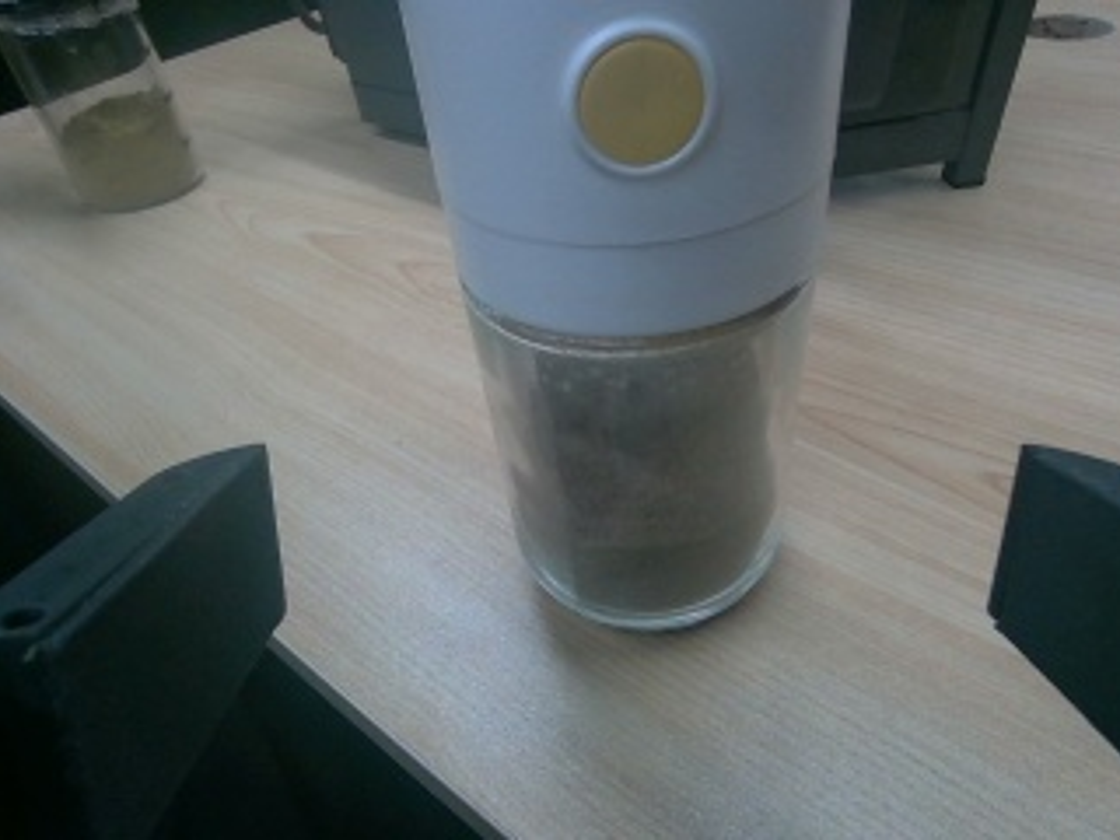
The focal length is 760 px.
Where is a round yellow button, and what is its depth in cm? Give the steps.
Position in the image: (638, 106)
Edges: (595, 147), (687, 56)
Apparent span = √((687 − 595)² + (147 − 56)²) = 129 px
Actual span ≈ 1.4 cm
Distance = focal length × actual span ÷ apparent span = 760 × 1.4 ÷ 129 = 8.2 cm
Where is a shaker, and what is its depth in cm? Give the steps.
Position in the image: (71, 43)
Edges: (38, 116), (158, 67)
Apparent span = √((158 − 38)² + (116 − 67)²) = 130 px
Actual span ≈ 5.6 cm
Distance = focal length × actual span ÷ apparent span = 760 × 5.6 ÷ 130 = 32.7 cm
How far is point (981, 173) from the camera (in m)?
0.291
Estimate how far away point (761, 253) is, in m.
0.101
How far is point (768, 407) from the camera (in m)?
0.125
